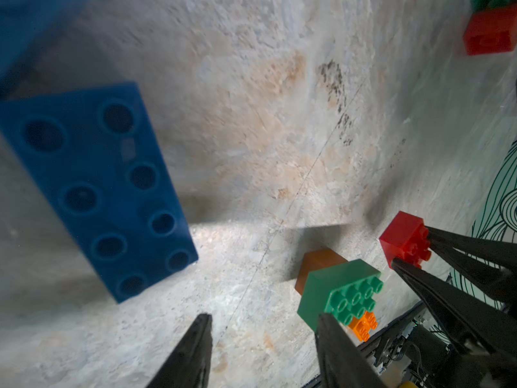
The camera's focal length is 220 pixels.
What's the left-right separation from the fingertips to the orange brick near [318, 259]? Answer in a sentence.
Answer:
Seen from the wrist camera, the orange brick near [318, 259] is offset from the fingertips by 4.1 cm right.
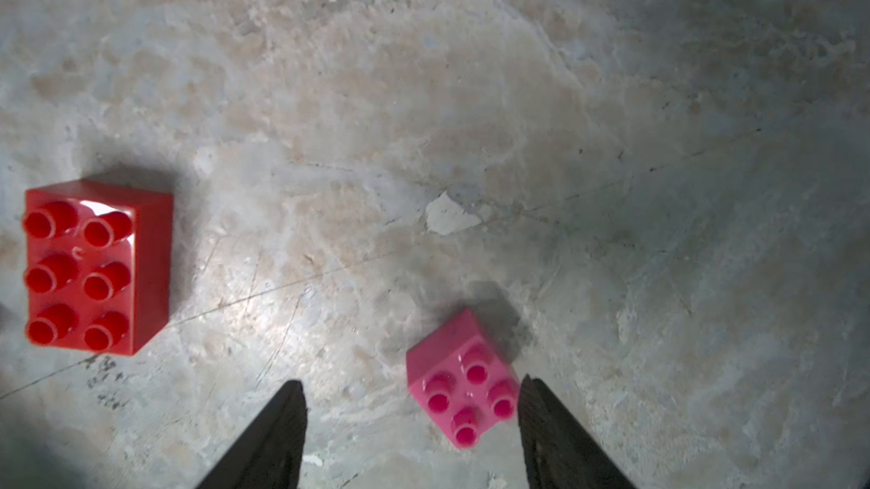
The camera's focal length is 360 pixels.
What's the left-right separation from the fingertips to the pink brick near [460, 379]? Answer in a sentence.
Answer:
Seen from the wrist camera, the pink brick near [460, 379] is offset from the fingertips by 2.0 cm right.
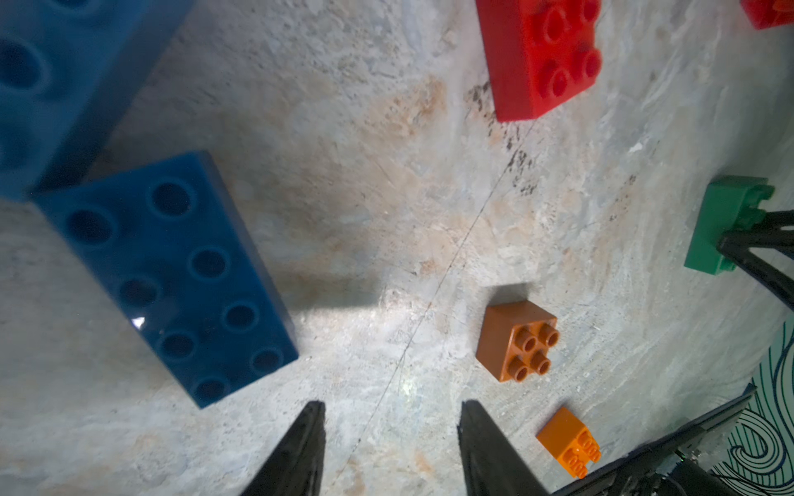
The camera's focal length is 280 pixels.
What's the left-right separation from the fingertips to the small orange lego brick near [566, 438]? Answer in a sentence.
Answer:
Seen from the wrist camera, the small orange lego brick near [566, 438] is offset from the fingertips by 12.8 cm right.
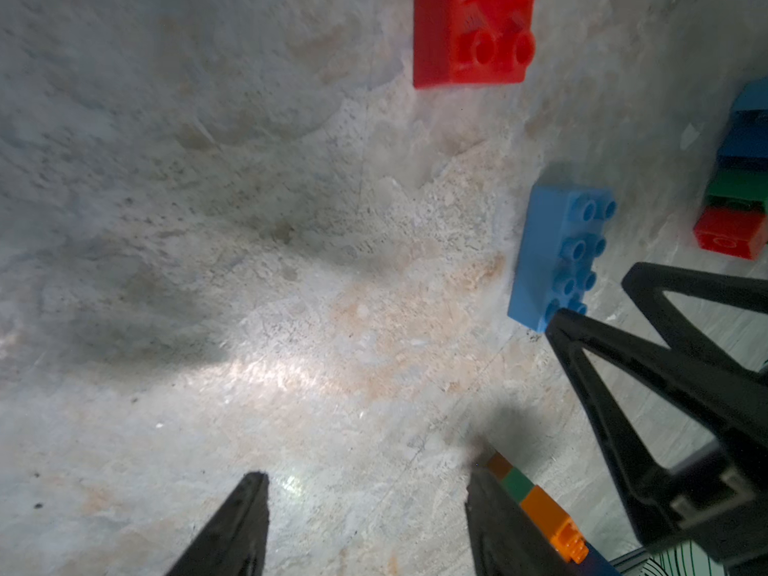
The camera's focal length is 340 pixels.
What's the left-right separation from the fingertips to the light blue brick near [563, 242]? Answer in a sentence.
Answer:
Seen from the wrist camera, the light blue brick near [563, 242] is offset from the fingertips by 8.8 cm right.
